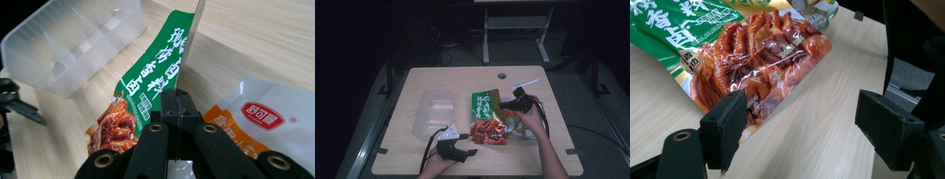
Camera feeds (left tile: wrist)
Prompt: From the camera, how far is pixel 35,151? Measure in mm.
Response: Seen from the camera, pixel 35,151 lies at a depth of 268 millimetres.

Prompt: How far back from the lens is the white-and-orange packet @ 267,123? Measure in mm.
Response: Along the camera's viewing axis, the white-and-orange packet @ 267,123 is 152 millimetres out.

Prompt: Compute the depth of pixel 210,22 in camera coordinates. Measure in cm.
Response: From the viewpoint of this photo, pixel 210,22 is 26.8 centimetres away.

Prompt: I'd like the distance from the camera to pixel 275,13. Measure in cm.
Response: Pixel 275,13 lies at roughly 23.3 centimetres from the camera.

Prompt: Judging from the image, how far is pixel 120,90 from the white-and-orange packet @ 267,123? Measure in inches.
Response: distance from pixel 120,90 to the white-and-orange packet @ 267,123 is roughly 6.5 inches

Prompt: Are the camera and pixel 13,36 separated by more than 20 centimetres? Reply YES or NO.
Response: YES.

